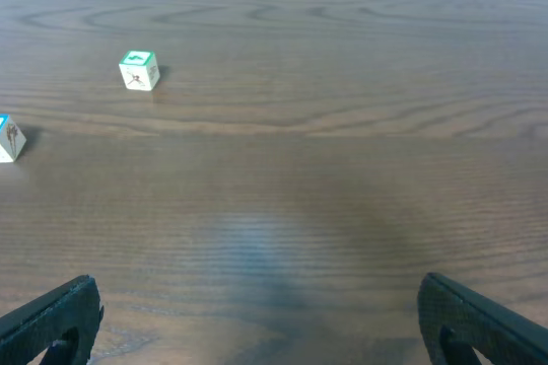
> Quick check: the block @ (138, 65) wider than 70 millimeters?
no
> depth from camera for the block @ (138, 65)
13.1 inches
